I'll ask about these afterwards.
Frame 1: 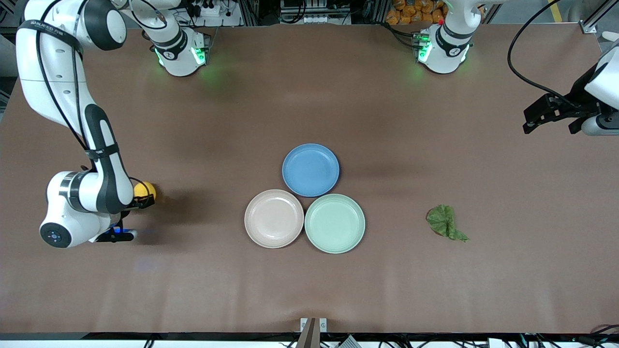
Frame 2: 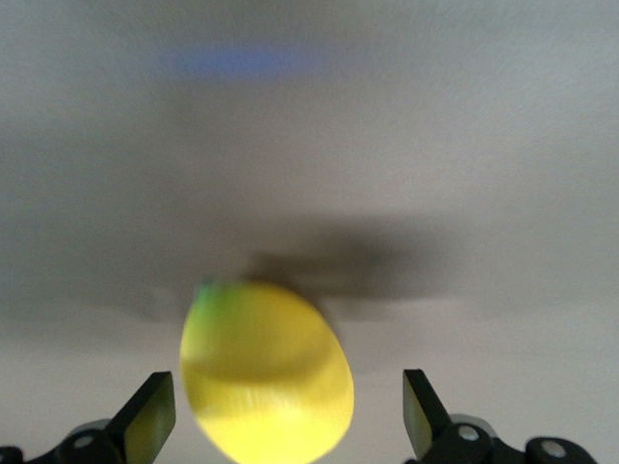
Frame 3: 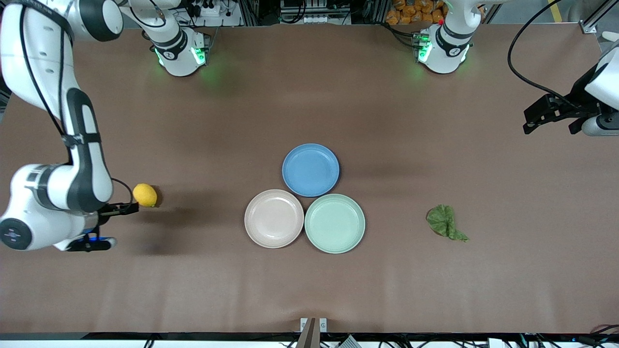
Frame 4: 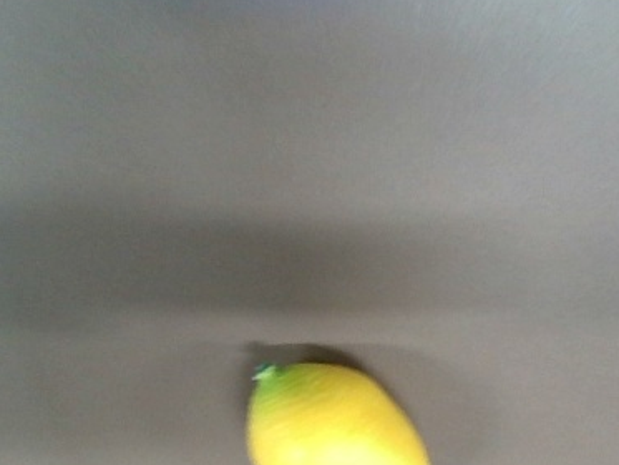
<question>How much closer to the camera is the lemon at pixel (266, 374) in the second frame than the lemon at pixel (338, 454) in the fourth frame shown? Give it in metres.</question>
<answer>0.086</answer>
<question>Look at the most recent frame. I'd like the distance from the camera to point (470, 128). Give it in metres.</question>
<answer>0.215</answer>
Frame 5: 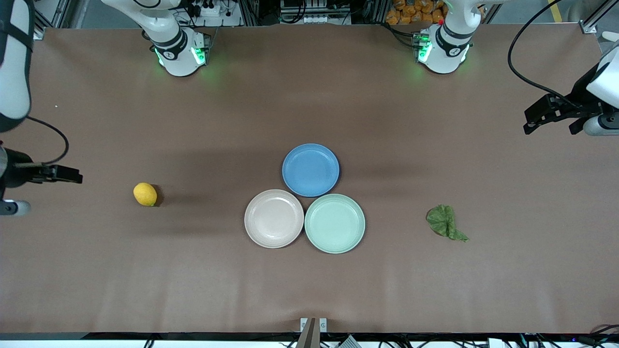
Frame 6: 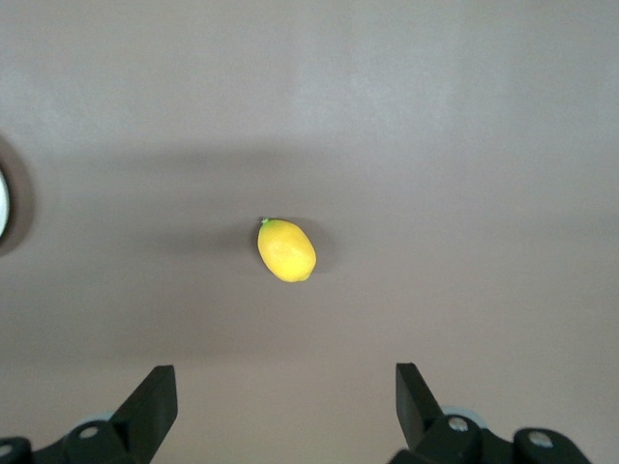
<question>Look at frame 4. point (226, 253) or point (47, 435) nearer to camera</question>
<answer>point (226, 253)</answer>
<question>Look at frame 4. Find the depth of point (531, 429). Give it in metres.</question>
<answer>0.262</answer>
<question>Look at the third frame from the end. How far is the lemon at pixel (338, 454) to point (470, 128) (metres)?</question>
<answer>0.123</answer>
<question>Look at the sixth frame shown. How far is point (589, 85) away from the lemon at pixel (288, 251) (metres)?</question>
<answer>0.423</answer>
